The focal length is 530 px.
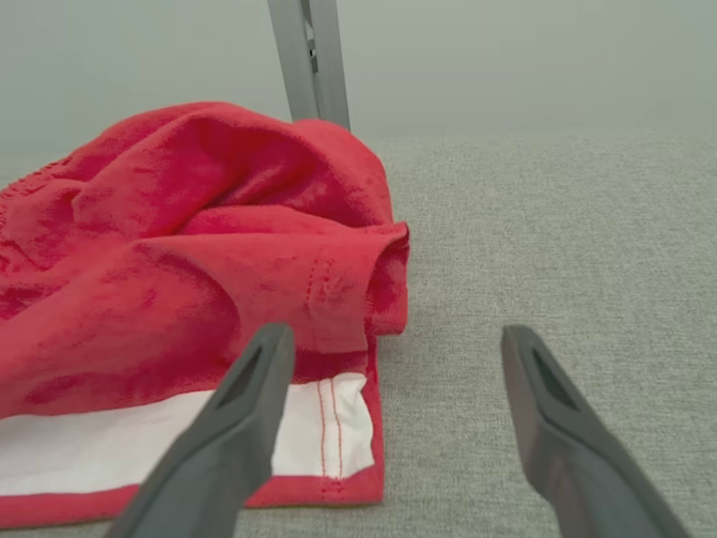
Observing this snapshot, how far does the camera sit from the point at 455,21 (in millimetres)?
618

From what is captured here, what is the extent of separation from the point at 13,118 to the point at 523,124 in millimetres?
692

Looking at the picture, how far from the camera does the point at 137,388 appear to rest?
194mm

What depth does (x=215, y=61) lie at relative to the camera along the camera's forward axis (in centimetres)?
67.5

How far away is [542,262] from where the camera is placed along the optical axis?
24.4 cm

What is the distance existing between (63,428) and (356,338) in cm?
12.0

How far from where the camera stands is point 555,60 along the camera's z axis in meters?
0.629

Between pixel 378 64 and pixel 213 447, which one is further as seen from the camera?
pixel 378 64

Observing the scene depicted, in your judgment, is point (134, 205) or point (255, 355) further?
point (134, 205)

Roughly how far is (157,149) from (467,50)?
20.33 inches

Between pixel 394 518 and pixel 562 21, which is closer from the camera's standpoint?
pixel 394 518

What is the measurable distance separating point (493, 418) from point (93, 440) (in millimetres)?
144

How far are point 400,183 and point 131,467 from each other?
0.215m

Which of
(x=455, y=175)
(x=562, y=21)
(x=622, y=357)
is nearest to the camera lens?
(x=622, y=357)

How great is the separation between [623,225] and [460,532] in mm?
184

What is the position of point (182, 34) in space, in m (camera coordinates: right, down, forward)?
(-0.214, -0.284, 0.661)

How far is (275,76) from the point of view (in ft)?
2.227

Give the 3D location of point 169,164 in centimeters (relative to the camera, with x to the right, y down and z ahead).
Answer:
(-7.6, -4.2, 21.6)

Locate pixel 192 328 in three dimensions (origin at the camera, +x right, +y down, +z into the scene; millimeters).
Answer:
(-56, 21, 181)

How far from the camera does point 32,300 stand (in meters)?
0.225

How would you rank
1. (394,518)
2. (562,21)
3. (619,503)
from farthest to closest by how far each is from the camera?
(562,21), (394,518), (619,503)

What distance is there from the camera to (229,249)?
0.554ft

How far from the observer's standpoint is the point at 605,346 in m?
0.200
